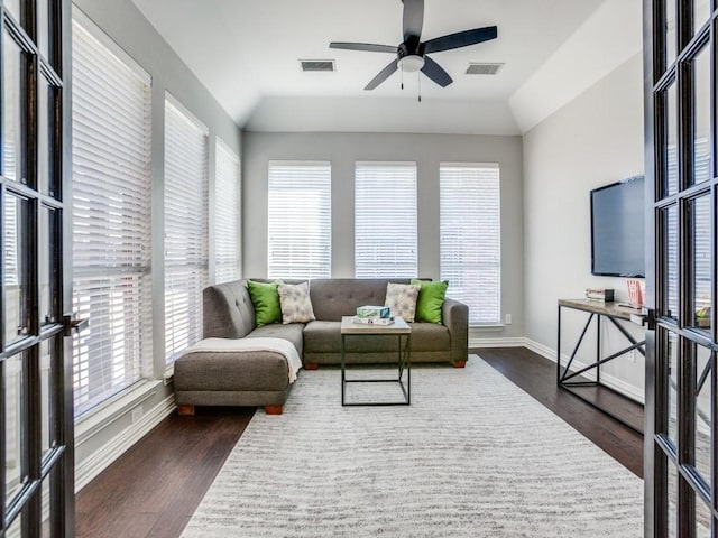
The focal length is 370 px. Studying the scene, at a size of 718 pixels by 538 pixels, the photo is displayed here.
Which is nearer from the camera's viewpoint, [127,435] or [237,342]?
[127,435]

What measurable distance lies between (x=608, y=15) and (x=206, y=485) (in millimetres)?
4186

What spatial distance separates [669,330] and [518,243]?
4.19 m

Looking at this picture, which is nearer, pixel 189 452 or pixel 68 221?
pixel 68 221

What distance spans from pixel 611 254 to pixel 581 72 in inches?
68.5

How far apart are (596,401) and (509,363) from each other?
44.0 inches

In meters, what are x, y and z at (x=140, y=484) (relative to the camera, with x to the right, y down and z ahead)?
(-1.11, 1.10, 1.89)

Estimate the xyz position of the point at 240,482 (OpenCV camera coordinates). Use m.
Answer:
(-0.60, 1.09, 1.90)

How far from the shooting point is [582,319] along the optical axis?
3.69 m

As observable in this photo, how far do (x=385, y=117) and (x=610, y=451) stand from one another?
4008 millimetres

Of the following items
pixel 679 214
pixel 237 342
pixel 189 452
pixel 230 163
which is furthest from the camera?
pixel 230 163

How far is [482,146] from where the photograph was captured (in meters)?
4.89

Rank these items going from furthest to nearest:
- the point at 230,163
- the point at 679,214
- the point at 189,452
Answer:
the point at 230,163 > the point at 189,452 > the point at 679,214

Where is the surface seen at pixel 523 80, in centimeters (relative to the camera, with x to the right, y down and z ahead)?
(178, -204, 403)

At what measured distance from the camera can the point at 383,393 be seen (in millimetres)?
3125

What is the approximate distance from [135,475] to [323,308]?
8.72 ft

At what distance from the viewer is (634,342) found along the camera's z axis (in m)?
2.91

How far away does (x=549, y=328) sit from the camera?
432 cm

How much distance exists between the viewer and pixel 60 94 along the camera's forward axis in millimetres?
1045

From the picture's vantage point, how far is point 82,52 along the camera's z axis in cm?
194

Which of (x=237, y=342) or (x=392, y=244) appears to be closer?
(x=237, y=342)

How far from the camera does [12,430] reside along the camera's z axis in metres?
0.86

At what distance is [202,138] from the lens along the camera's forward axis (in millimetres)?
3564
